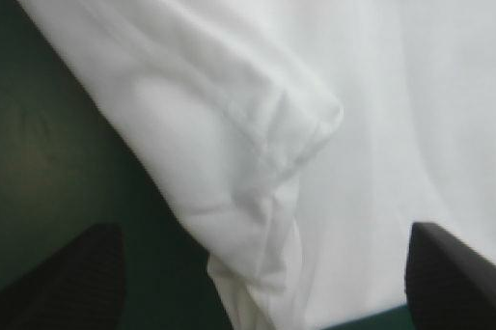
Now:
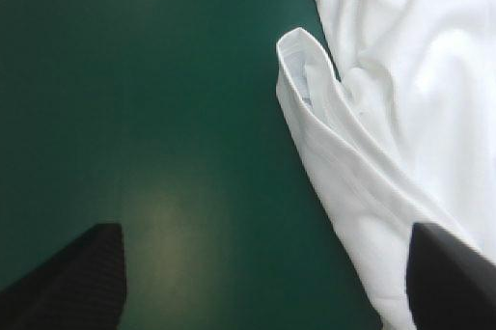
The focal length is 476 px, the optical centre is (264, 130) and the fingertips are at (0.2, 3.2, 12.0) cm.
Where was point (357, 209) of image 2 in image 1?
[125, 66]
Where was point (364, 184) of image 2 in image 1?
[123, 13]
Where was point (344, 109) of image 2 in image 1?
out of view
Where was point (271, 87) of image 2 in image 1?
out of view
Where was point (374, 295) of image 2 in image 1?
[184, 211]
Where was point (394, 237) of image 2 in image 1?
[198, 107]
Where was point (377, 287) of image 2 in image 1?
[186, 197]
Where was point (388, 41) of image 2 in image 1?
out of view
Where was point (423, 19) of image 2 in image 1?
out of view
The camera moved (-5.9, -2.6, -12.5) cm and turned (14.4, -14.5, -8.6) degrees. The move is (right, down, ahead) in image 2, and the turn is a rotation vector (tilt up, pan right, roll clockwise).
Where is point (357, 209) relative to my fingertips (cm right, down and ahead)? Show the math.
Same point in image 1: (125, 66)
Lens distortion: small
Without the rotation = (125, 66) rotated by (-14.4, 14.5, 8.6) degrees = (251, 176)
Parallax in x = 251 - 357 = -106 px
Pixels from centre = 251 - 264 = -13 px
Depth = (focal length * move right - pixels from centre * move ahead) / parallax = (476 * (-5.9) - (-13) * (-12.5)) / (-106) = (-2808.4 - 162.5) / (-106) = -2970.9 / (-106) = 28.0 cm
Right of the camera = (x - centre x) * depth / focal length = (357 - 264) * 28.0 / 476 = 5.5 cm
Down from the camera = (y - centre y) * depth / focal length = (209 - 130) * 28.0 / 476 = 4.6 cm
From the fingertips = (right, down, depth) - fingertips = (5.5, 4.6, 28.0) - (0.2, 3.2, 12.0) = (5.3, 1.4, 16.0) cm
Between the fingers? no
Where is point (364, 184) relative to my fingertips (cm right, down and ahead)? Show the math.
Same point in image 1: (123, 13)
Lens distortion: small
Without the rotation = (123, 13) rotated by (-14.4, 14.5, 8.6) degrees = (259, 128)
Parallax in x = 259 - 364 = -105 px
Pixels from centre = 259 - 264 = -5 px
Depth = (focal length * move right - pixels from centre * move ahead) / parallax = (476 * (-5.9) - (-5) * (-12.5)) / (-105) = (-2808.4 - 62.5) / (-105) = -2870.9 / (-105) = 27.3 cm
Right of the camera = (x - centre x) * depth / focal length = (364 - 264) * 27.3 / 476 = 5.7 cm
Down from the camera = (y - centre y) * depth / focal length = (184 - 130) * 27.3 / 476 = 3.1 cm
From the fingertips = (right, down, depth) - fingertips = (5.7, 3.1, 27.3) - (0.2, 3.2, 12.0) = (5.5, -0.1, 15.3) cm
Between the fingers? no
